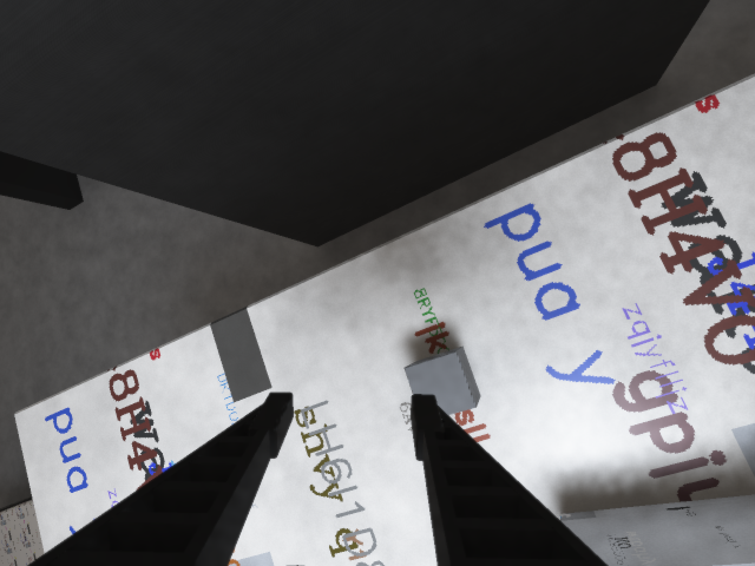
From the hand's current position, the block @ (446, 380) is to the right.
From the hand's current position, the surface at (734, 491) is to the right.
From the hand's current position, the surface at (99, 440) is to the left.
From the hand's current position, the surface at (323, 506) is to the left.
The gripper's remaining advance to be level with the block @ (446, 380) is 5.8 centimetres.
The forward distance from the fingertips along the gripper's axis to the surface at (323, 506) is 8.7 centimetres.
